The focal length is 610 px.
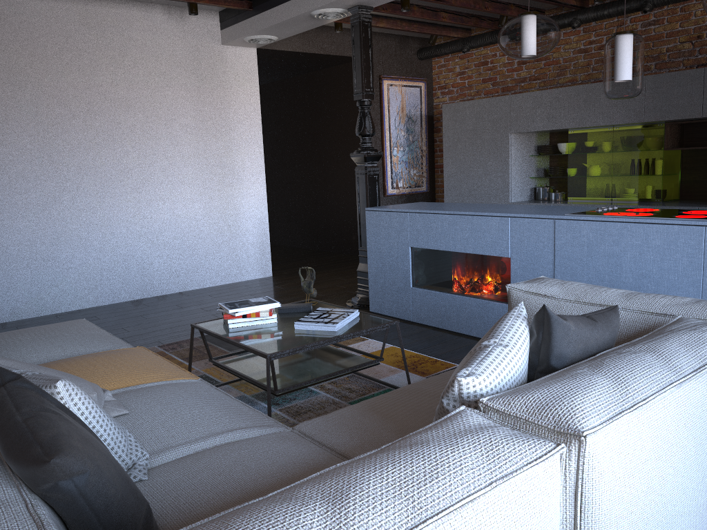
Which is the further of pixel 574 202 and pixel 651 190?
pixel 574 202

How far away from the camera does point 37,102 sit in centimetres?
515

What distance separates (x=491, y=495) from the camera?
3.38 feet

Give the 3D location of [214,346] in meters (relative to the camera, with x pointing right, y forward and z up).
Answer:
(-0.94, 4.15, -0.52)

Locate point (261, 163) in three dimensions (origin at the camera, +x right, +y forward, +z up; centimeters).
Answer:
(-99, 655, 113)

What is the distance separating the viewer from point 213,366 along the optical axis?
12.2 ft

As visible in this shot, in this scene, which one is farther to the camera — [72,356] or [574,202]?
[574,202]

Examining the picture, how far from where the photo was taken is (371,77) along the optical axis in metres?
4.91

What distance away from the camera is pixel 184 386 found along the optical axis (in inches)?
89.9

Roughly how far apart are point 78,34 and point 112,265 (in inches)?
80.0

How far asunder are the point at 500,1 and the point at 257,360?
475cm

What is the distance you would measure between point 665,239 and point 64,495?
2.85m

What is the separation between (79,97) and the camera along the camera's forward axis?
17.6 ft

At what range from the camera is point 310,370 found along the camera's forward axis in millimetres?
2997

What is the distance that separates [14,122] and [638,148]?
18.0ft

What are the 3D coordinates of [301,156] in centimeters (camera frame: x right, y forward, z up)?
(-74, 865, 158)

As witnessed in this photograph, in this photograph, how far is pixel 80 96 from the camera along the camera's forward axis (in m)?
5.36

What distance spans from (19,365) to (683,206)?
505 cm

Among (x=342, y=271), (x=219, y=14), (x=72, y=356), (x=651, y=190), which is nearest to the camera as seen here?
(x=72, y=356)

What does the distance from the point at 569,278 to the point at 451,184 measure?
3.78m

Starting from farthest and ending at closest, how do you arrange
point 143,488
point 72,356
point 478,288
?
point 478,288, point 72,356, point 143,488

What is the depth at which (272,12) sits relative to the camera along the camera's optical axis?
5.35 meters

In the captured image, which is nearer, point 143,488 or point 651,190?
point 143,488
